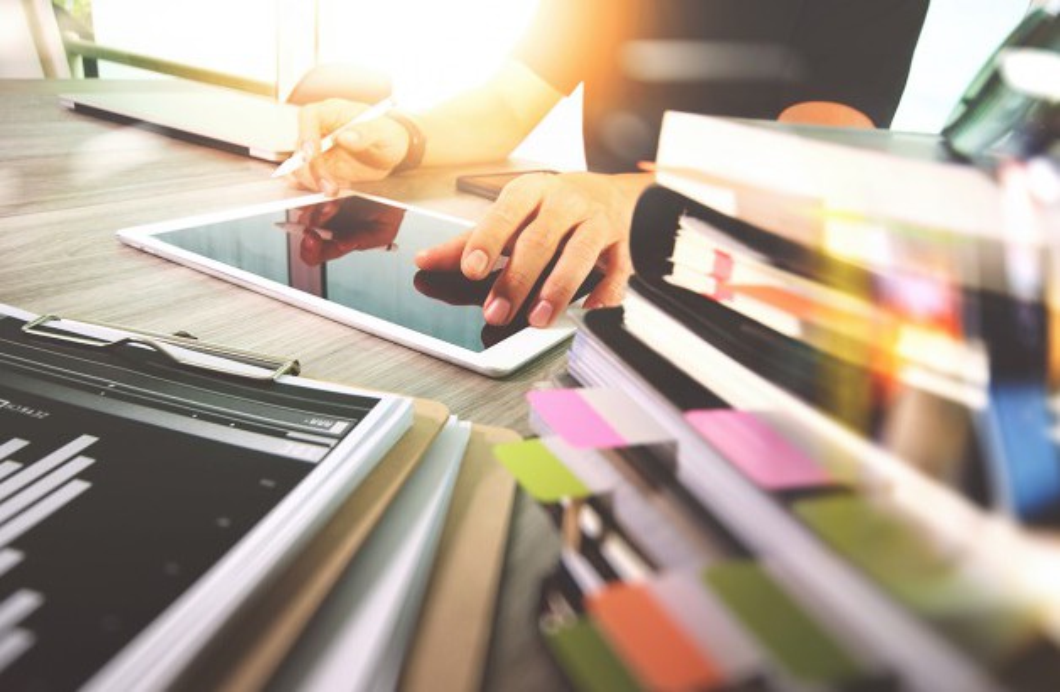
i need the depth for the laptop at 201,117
about 0.734 m
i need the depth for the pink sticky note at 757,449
about 0.168 m
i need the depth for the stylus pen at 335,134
about 0.587 m
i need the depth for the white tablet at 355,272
about 0.399 m
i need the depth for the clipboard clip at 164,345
about 0.273 m
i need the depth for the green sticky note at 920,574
about 0.141 m
